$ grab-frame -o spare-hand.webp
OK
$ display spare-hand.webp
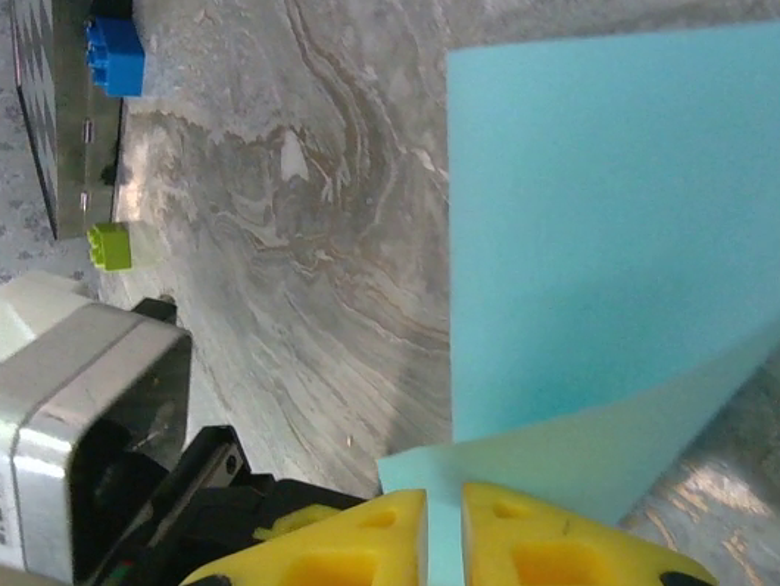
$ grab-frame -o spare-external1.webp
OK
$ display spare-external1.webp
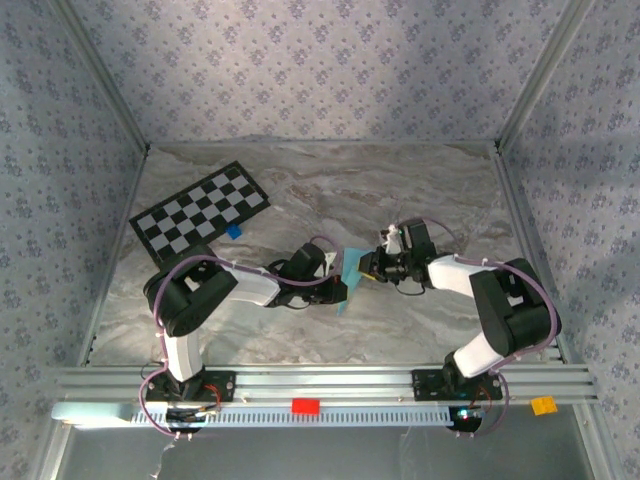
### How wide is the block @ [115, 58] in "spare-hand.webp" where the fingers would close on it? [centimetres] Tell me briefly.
Around 3.2 cm across.

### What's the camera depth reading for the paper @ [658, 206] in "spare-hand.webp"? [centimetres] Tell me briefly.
Somewhere near 9.4 cm.

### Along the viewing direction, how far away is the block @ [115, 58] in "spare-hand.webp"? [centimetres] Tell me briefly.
Somewhere near 32.7 cm.

